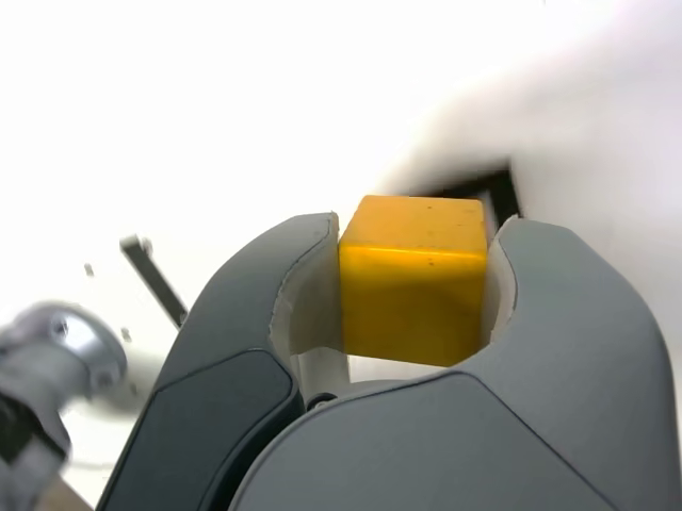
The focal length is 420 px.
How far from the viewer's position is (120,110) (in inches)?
10.77

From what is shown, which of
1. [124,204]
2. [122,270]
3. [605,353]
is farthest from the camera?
[122,270]

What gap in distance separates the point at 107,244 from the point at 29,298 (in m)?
0.110

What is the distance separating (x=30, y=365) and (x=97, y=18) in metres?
0.266

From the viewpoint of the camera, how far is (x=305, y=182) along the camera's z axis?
0.279 metres

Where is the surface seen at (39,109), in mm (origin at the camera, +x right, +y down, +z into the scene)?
(-203, -100, 281)

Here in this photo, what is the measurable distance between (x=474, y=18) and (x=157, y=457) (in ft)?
0.810

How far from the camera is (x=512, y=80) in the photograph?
0.766ft

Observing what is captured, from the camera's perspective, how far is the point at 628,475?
4.9cm

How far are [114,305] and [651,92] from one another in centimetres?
40.8

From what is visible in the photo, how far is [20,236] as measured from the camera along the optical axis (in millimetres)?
334

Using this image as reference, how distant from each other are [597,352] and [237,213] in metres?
0.263

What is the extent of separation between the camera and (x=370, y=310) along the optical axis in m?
0.114

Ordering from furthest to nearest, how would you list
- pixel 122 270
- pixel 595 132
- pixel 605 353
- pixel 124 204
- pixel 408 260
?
pixel 122 270, pixel 124 204, pixel 595 132, pixel 408 260, pixel 605 353

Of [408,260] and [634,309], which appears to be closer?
[634,309]

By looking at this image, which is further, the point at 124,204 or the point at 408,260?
the point at 124,204

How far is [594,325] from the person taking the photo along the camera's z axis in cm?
6.9

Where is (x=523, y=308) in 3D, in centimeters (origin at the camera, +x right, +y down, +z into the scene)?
(3.3, 0.9, 7.3)

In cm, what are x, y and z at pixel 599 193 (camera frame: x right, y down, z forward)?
(16.2, -3.9, 25.5)

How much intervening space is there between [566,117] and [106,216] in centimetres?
32.1

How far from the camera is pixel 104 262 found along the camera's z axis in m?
0.334

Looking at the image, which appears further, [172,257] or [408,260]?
[172,257]

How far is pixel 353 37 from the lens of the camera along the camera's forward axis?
0.769ft
